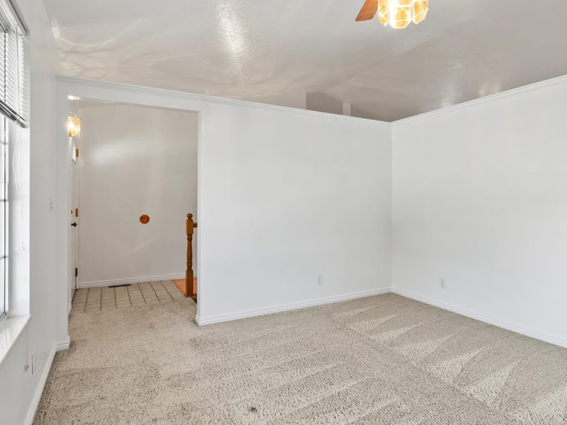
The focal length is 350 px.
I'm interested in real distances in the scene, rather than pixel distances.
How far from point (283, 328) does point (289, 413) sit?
1.33 meters

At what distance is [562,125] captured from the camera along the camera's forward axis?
2.85m

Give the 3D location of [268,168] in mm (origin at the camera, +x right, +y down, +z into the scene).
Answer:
(-156, -468, 3748)

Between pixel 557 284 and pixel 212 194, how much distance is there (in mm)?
3215

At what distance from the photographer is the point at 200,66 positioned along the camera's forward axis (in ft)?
11.9

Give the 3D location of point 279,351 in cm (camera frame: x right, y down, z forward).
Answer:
(-2, 114, 285)

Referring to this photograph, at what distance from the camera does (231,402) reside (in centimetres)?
212

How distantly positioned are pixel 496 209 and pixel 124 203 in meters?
4.83

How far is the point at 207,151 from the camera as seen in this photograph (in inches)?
136

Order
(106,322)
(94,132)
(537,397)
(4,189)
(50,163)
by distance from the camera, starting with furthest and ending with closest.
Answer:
(94,132), (106,322), (50,163), (537,397), (4,189)

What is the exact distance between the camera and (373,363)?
2.59 metres

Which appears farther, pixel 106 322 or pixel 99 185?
pixel 99 185

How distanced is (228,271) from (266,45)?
2.20 metres

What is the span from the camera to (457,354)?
2731mm

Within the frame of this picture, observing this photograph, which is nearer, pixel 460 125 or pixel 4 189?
pixel 4 189

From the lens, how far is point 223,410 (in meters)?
2.05

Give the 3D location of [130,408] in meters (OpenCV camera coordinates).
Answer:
(-0.89, 1.15, 2.08)

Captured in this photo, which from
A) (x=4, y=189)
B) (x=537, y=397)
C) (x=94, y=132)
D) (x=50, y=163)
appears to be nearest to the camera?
(x=4, y=189)

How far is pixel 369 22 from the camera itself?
2810 millimetres

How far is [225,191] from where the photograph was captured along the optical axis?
3.55 m

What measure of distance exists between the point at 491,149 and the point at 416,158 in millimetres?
930

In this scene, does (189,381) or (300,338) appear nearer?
(189,381)

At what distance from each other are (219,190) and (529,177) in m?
2.92
